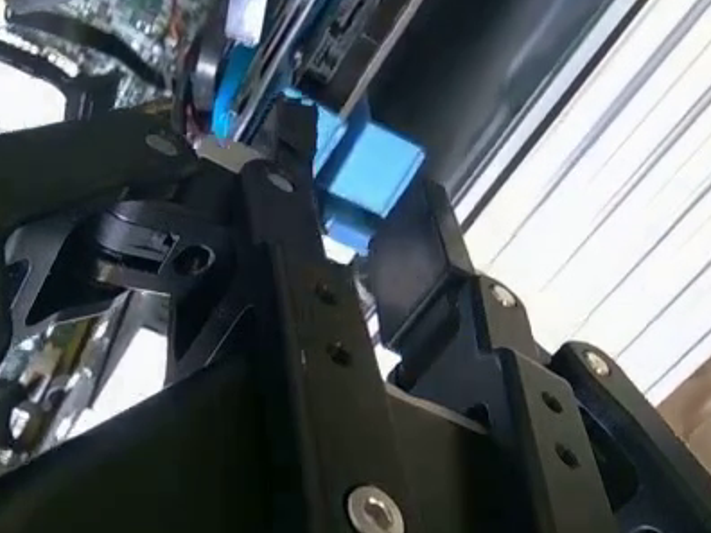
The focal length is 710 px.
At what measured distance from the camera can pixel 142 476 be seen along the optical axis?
6.6 cm

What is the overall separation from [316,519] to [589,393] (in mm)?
64

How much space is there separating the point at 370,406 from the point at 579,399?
0.050 metres

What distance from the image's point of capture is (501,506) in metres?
0.084

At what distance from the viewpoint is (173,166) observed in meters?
0.100

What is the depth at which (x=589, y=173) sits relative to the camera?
40.2 cm

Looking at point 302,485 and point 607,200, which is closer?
point 302,485

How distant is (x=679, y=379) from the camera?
1.625 ft

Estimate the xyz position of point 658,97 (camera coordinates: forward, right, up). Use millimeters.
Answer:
(379, 162, 91)

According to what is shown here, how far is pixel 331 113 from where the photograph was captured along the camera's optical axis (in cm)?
20.6

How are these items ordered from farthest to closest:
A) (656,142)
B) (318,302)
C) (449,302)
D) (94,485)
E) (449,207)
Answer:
1. (656,142)
2. (449,207)
3. (449,302)
4. (318,302)
5. (94,485)

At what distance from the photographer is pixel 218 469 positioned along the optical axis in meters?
0.071

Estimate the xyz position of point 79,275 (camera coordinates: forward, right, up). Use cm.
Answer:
(9.8, -3.8, -0.1)

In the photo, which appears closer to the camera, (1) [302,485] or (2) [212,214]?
(1) [302,485]

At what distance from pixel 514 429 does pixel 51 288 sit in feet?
0.208

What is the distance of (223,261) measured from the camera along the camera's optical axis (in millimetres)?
104

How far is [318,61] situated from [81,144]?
4.46 inches

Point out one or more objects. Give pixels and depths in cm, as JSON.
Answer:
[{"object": "disk", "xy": [367, 8], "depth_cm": 18.9}]
